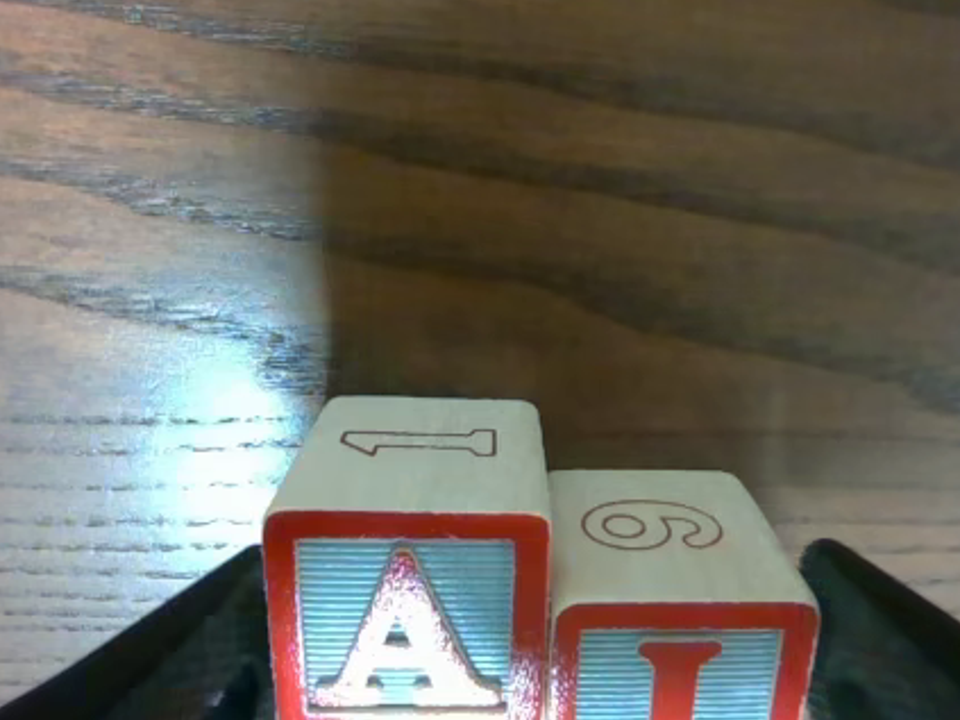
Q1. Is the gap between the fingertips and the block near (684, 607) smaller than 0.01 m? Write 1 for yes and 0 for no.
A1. 0

